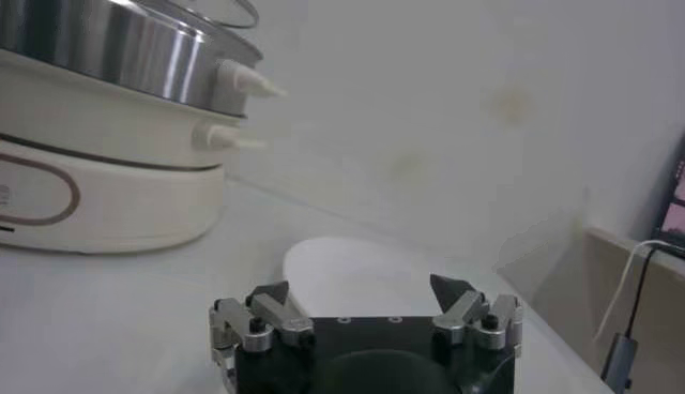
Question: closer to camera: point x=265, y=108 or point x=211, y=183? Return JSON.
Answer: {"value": "point x=211, y=183"}

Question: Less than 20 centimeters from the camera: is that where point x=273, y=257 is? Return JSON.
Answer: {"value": false}

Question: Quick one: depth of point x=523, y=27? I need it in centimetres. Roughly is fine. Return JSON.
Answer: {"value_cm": 65}

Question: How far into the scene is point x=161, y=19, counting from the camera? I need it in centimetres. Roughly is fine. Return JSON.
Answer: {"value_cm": 27}

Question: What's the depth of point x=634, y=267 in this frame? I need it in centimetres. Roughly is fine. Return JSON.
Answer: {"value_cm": 57}

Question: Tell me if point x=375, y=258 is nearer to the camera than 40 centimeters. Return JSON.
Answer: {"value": false}

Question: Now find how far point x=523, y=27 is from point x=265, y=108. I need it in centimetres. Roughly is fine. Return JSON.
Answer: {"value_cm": 51}

